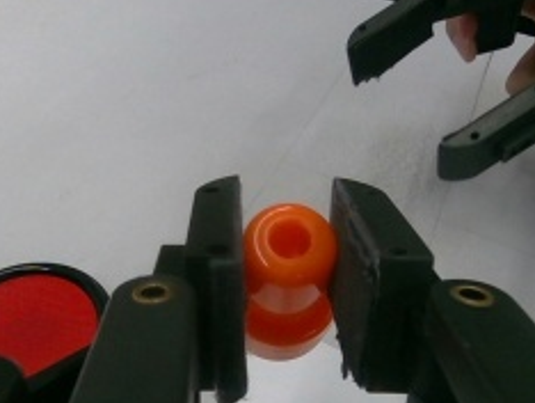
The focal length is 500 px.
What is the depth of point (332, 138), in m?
0.30
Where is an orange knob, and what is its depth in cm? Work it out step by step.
Location: (289, 236)
Opposite edges: (290, 204), (290, 358)
Span in pixels = 358 - 204 = 154 px
Real span ~ 3.5 cm
Distance from the camera = focal length * real span / span in pixels = 500 * 3.5 / 154 = 11.4 cm
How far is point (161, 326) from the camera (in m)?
0.07
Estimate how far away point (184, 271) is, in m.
0.08
